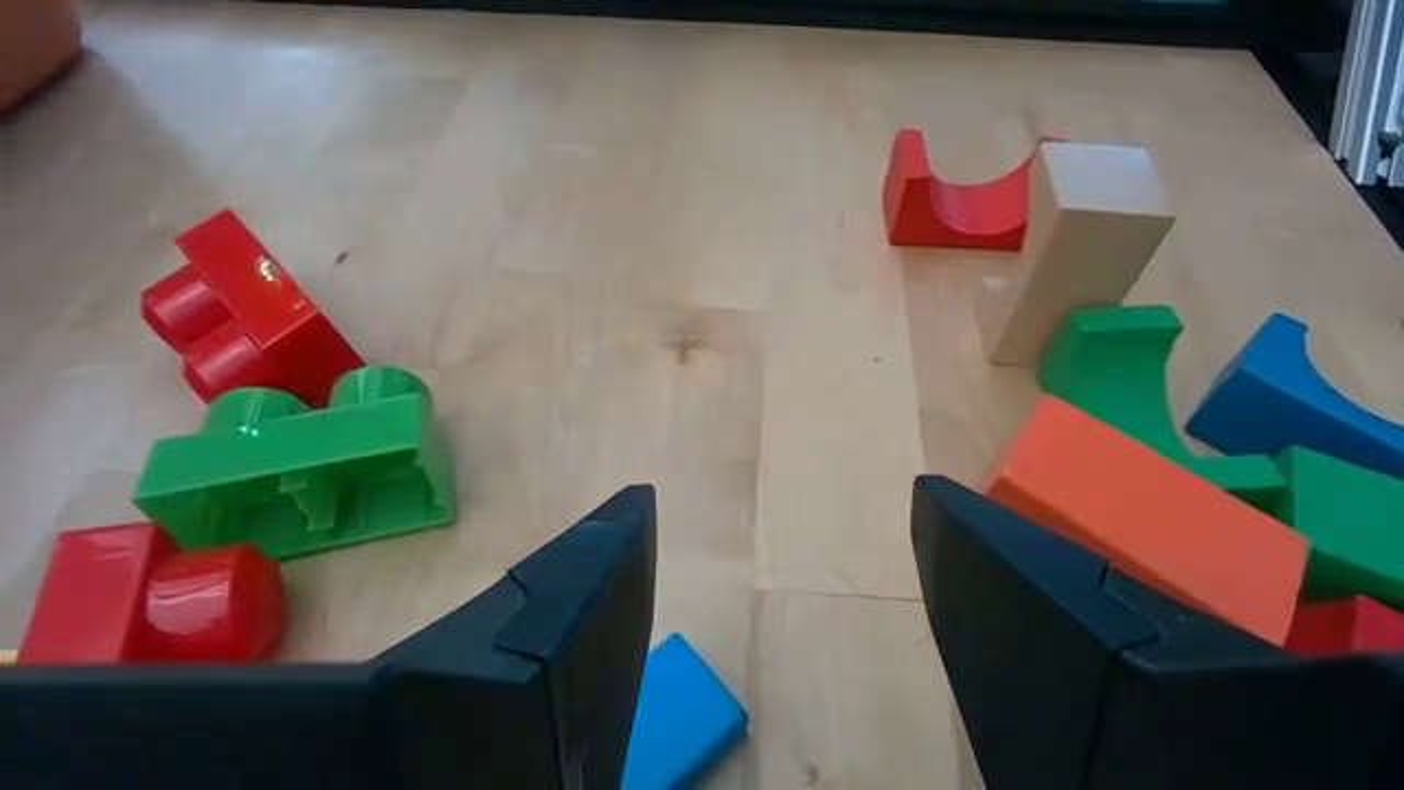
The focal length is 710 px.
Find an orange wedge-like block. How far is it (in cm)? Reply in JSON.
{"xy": [1080, 475], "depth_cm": 15.2}
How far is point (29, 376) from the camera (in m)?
0.219
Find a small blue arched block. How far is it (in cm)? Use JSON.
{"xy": [1275, 407], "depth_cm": 18.5}
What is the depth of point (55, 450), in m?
0.202
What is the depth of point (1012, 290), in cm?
20.7
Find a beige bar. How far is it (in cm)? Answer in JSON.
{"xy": [1100, 207], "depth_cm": 17.7}
